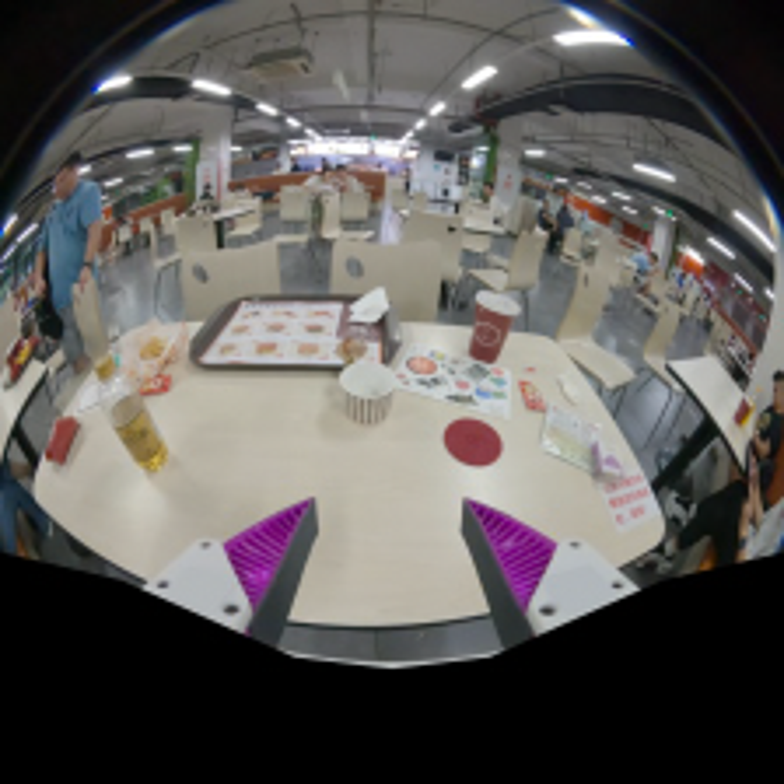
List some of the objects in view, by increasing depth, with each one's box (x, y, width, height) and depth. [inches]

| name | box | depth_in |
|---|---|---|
| red round coaster | [444, 420, 60, 46] | 16.8 |
| red packet | [140, 374, 32, 22] | 17.1 |
| striped paper cup | [340, 360, 56, 64] | 17.2 |
| red paper cup | [469, 290, 53, 74] | 19.8 |
| red packet | [518, 382, 28, 31] | 20.7 |
| brown serving tray | [189, 294, 213, 77] | 23.2 |
| white napkin | [350, 287, 38, 35] | 25.9 |
| beige chair | [182, 242, 98, 80] | 30.8 |
| beige chair | [329, 238, 112, 84] | 34.4 |
| beige chair | [556, 270, 78, 122] | 50.2 |
| beige chair | [402, 210, 60, 98] | 63.9 |
| beige chair | [469, 231, 77, 101] | 69.2 |
| beige chair | [228, 200, 34, 38] | 116.5 |
| beige chair | [340, 192, 31, 32] | 128.9 |
| beige chair | [560, 228, 24, 38] | 139.6 |

